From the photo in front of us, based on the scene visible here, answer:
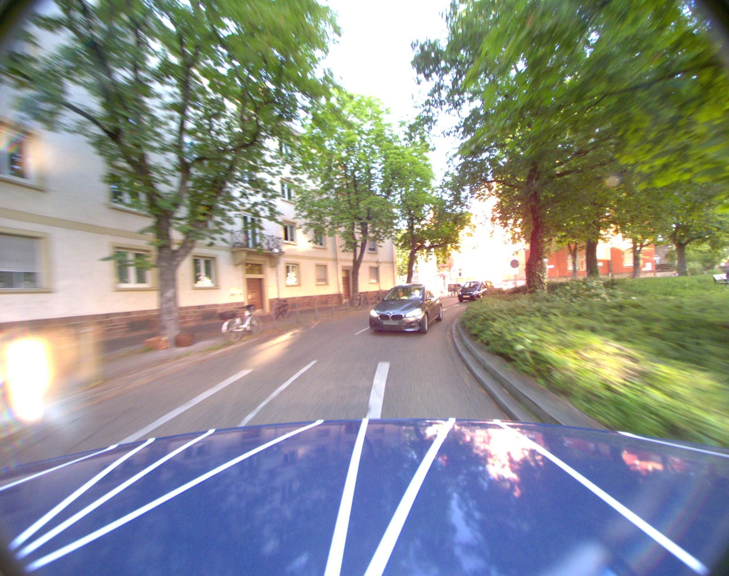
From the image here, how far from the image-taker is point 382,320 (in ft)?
26.9

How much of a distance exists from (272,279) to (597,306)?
51.8 ft

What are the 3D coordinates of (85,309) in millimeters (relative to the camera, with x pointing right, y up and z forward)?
(-9282, -612, 8466)

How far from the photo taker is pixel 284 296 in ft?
57.4

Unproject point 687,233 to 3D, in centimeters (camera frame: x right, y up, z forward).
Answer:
(2306, 408, 1834)

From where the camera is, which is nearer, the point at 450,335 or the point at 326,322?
the point at 450,335

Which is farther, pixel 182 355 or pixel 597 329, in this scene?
pixel 182 355

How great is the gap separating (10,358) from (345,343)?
8.91 metres

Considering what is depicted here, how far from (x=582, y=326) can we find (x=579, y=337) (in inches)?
25.8

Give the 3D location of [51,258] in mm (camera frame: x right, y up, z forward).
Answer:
(-9516, 986, 7757)

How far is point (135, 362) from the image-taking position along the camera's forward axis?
21.1ft

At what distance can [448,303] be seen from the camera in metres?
19.2

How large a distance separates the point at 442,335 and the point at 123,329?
11430mm

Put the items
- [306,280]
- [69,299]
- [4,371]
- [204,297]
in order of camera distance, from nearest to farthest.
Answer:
[4,371]
[69,299]
[204,297]
[306,280]

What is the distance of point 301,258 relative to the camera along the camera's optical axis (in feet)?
62.6

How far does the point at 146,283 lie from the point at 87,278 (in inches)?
76.5

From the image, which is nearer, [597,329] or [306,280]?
[597,329]

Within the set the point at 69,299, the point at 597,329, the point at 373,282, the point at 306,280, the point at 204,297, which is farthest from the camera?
the point at 373,282

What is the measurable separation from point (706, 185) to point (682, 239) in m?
26.5

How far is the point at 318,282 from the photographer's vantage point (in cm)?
2064

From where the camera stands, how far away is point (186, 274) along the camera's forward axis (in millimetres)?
11873

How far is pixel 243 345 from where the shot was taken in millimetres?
8127

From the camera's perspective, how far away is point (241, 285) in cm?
1471
